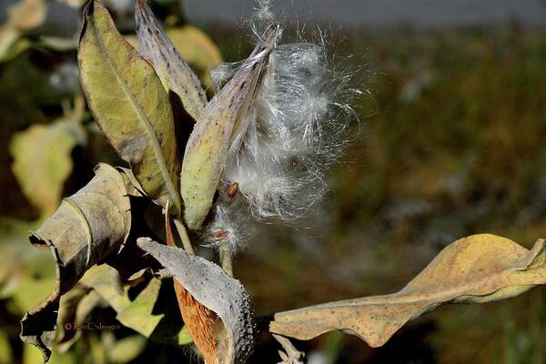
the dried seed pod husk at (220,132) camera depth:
44.3 cm
